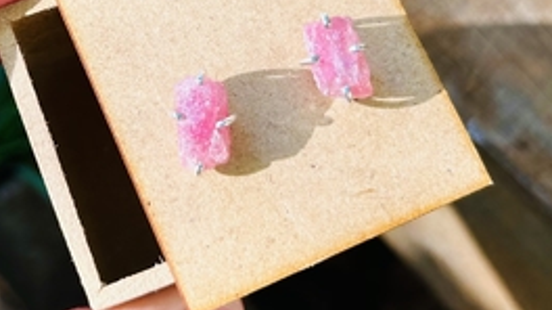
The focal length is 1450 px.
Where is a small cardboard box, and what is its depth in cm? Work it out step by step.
Location: (277, 103)
Edges: (26, 124), (435, 82)
Apparent size = sqrt((435 - 26)^2 + (124 - 82)^2) = 411 px
True size: about 6.0 cm
Depth = focal length * true size / apparent size = 1450 * 6.0 / 411 = 21.2 cm
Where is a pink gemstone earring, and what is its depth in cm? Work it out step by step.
Location: (203, 124)
Edges: (199, 76), (208, 168)
Apparent size = sqrt((208 - 199)^2 + (168 - 76)^2) = 92 px
True size: about 1.3 cm
Depth = focal length * true size / apparent size = 1450 * 1.3 / 92 = 20.5 cm
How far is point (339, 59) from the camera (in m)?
0.20
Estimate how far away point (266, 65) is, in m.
0.21
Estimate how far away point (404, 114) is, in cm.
20.9
